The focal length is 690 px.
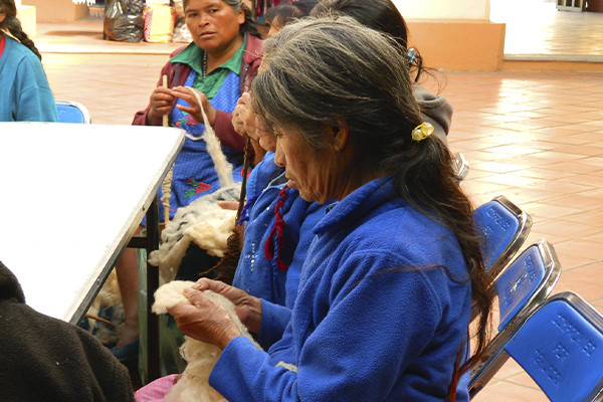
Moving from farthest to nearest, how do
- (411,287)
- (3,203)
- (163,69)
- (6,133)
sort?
(163,69) → (6,133) → (3,203) → (411,287)

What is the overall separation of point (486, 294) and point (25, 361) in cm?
79

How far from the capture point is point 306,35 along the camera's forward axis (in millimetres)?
1156

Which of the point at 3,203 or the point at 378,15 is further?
the point at 378,15

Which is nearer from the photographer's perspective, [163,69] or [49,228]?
[49,228]

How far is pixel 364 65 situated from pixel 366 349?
44cm

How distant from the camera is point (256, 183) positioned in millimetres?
1985

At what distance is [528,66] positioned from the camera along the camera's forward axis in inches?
366

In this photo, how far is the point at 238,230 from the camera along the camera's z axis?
1978 mm

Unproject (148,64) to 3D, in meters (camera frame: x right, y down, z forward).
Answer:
(-2.01, -1.78, 9.08)

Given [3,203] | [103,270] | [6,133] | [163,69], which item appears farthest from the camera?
[163,69]

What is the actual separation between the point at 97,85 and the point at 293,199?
6.35 metres

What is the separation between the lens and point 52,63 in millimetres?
8797

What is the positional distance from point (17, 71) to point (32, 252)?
1583mm

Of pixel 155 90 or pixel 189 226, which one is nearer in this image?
pixel 189 226

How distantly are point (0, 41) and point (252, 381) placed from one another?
83.9 inches

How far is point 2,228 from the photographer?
59.1 inches

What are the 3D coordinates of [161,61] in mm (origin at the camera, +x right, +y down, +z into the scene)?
(-1891, -1878, 9344)

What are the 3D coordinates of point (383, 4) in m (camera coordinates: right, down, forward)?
(0.24, -0.58, 2.05)

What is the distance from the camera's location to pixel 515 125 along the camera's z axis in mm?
6340

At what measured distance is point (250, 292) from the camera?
172 cm

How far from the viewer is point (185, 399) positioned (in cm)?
137

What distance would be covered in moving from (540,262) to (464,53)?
26.0ft
